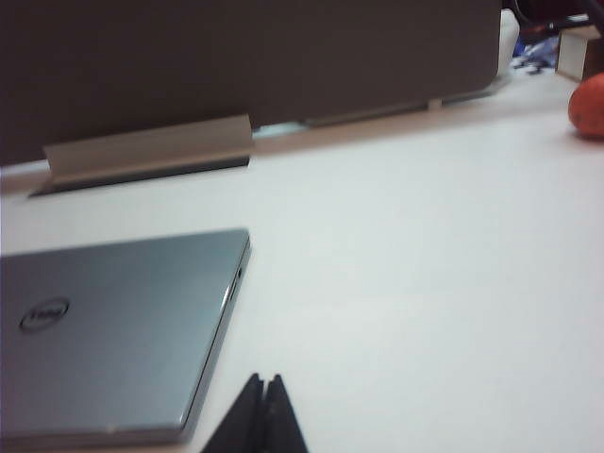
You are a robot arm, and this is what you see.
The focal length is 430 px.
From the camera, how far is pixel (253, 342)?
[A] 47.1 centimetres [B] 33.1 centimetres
[B] 33.1 centimetres
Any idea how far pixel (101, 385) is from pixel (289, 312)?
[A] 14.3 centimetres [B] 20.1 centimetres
[A] 14.3 centimetres
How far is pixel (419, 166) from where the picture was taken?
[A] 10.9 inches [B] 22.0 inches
[B] 22.0 inches
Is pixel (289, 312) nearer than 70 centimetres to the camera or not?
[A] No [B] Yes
[B] Yes
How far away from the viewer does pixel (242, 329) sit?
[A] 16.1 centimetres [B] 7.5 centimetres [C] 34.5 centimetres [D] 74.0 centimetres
[C] 34.5 centimetres
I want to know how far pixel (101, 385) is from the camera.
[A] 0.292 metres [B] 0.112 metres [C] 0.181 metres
[A] 0.292 metres
